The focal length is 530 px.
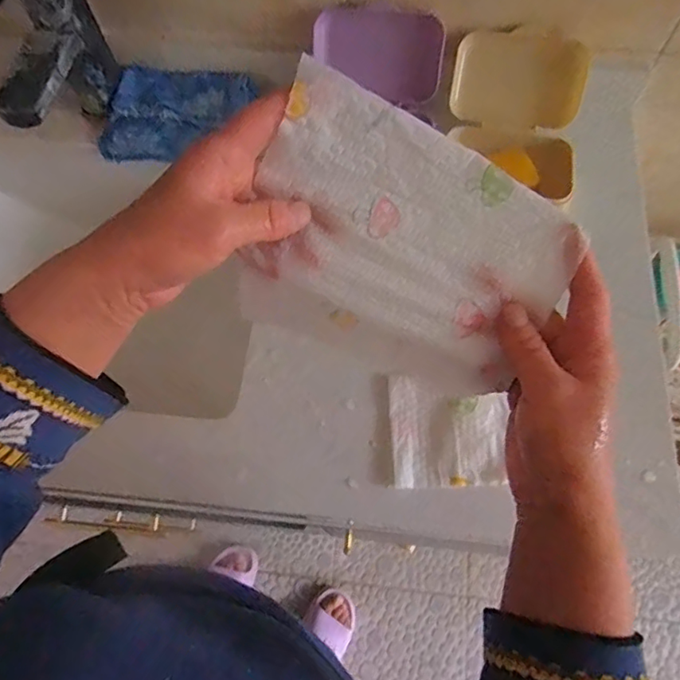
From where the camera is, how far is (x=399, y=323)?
316 mm

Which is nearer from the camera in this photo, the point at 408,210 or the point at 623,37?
the point at 408,210

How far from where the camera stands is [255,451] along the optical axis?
457 mm

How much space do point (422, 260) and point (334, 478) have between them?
223mm

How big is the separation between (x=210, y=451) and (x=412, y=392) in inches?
7.26

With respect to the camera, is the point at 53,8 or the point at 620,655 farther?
the point at 53,8

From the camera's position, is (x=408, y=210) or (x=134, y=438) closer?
(x=408, y=210)

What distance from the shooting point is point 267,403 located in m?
0.474

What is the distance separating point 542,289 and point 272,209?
0.160 metres

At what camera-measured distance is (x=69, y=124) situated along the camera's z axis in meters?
0.660

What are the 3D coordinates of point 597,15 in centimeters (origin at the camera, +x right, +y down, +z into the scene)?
(24.8, -31.2, 50.7)

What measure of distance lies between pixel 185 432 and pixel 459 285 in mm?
279

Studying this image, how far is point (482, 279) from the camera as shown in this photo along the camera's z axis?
306 mm

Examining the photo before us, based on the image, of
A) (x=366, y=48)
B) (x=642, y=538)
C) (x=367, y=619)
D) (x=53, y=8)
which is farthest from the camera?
(x=367, y=619)

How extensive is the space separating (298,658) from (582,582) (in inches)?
6.65

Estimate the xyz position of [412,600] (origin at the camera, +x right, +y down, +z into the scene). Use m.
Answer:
(0.157, 0.568, 1.148)

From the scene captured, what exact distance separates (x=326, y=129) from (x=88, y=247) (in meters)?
0.140

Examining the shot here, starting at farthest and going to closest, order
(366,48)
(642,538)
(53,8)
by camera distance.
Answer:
(366,48)
(53,8)
(642,538)

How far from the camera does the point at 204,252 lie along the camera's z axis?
271 mm

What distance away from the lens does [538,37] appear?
0.526m

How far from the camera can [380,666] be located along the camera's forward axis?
1105 mm

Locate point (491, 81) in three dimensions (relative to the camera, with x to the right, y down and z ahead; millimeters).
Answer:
(159, -271, 553)

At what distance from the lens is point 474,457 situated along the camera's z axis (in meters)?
0.445
